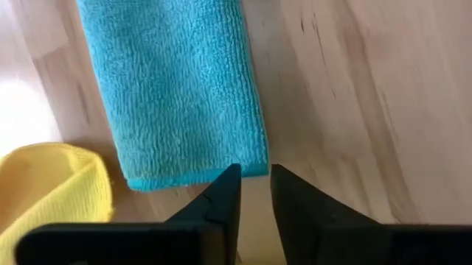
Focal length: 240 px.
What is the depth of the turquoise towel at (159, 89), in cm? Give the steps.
Physical size ≈ 7.9 cm
Edge pixels: (103, 100), (251, 72)
Apparent size = sqrt((251 - 103)^2 + (100 - 72)^2) = 151 px
Depth = focal length * physical size / apparent size = 240 * 7.9 / 151 = 12.6 cm
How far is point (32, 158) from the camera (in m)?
0.13
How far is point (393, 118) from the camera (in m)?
0.12
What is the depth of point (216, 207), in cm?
6.5
